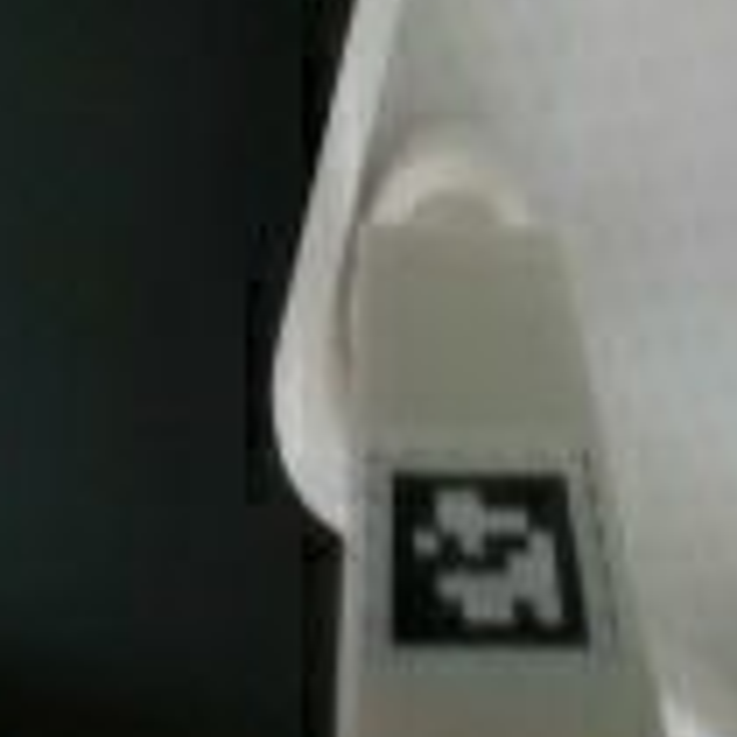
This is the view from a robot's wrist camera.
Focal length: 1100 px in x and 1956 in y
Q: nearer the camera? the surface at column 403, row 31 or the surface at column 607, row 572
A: The surface at column 607, row 572, by the look of it.
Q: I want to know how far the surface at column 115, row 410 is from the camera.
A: Roughly 21.9 centimeters from the viewpoint.
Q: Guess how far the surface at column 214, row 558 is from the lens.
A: The camera is 22.1 centimeters from the surface at column 214, row 558.
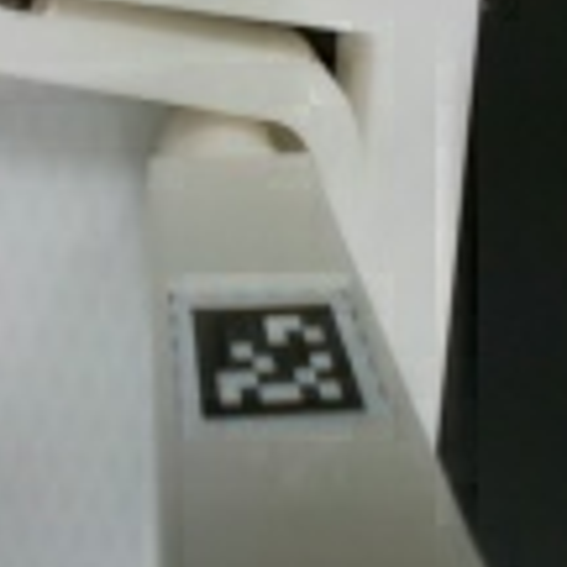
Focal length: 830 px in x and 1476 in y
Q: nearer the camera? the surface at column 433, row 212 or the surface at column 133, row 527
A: The surface at column 433, row 212, by the look of it.
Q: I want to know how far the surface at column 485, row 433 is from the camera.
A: Roughly 21.1 centimeters from the viewpoint.
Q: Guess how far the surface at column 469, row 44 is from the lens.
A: The camera is 16.5 centimeters from the surface at column 469, row 44.
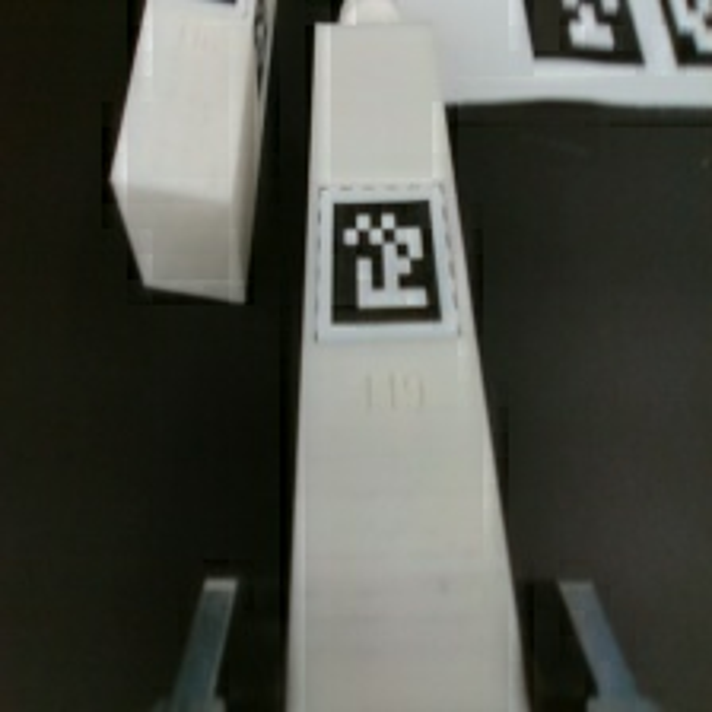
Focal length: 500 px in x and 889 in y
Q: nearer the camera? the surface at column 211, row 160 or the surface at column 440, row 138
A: The surface at column 440, row 138, by the look of it.
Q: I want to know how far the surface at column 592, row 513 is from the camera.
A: Roughly 15.0 centimeters from the viewpoint.
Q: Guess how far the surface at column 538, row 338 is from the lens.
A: The camera is 16.3 centimeters from the surface at column 538, row 338.
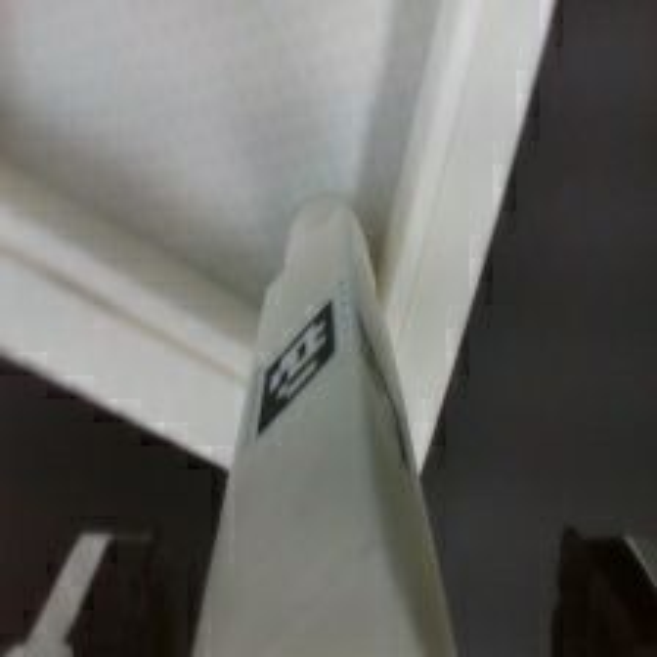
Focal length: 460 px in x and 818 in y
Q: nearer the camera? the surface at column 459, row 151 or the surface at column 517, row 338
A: The surface at column 459, row 151, by the look of it.
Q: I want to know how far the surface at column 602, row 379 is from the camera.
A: Roughly 20.5 centimeters from the viewpoint.
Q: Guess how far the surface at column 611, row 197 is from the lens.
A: The camera is 18.8 centimeters from the surface at column 611, row 197.
